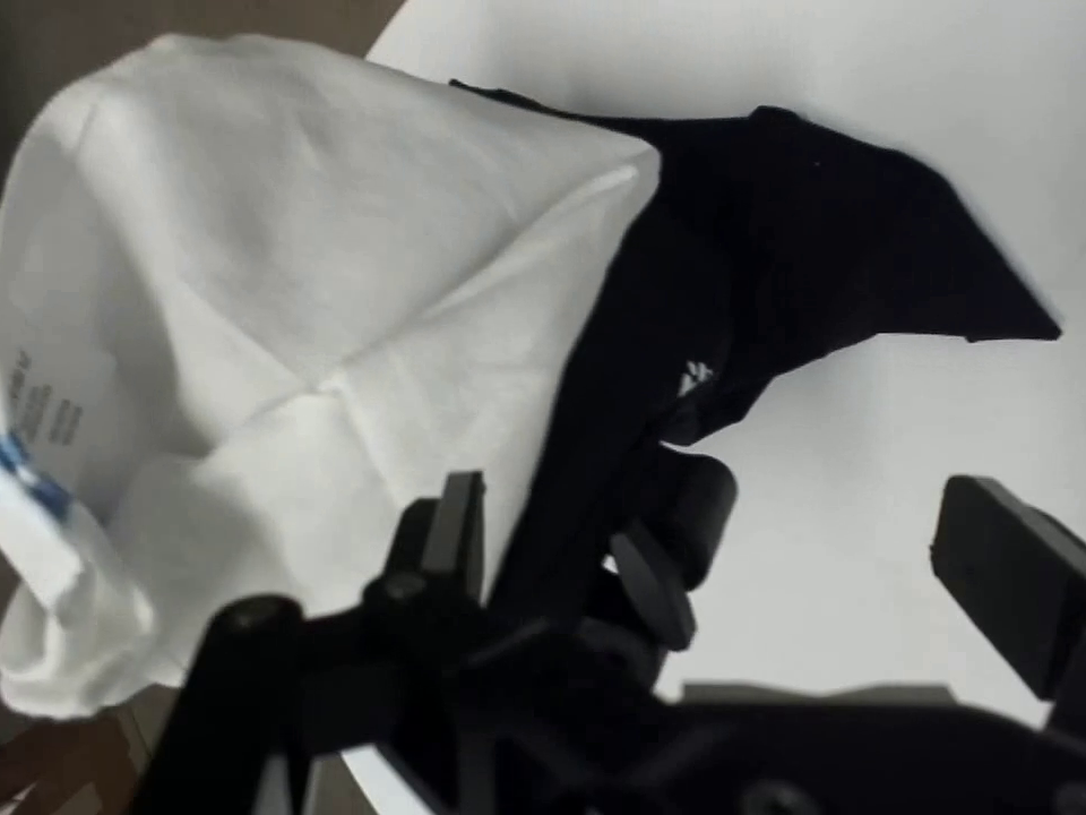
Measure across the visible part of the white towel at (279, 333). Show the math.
True size ≈ 19.5 cm
Edge pixels: (161, 681), (371, 65)
Size in the image = √((371 − 161)² + (681 − 65)²) = 651 px
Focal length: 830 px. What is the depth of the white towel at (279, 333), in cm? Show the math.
Distance from the camera = focal length × true size / size in the image = 830 × 19.5 / 651 = 24.9 cm
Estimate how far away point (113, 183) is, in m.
0.249
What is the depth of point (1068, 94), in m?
0.366
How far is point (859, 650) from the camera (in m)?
0.499
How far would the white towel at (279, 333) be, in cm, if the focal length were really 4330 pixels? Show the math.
Distance from the camera = focal length × true size / size in the image = 4330 × 19.5 / 651 = 129.7 cm
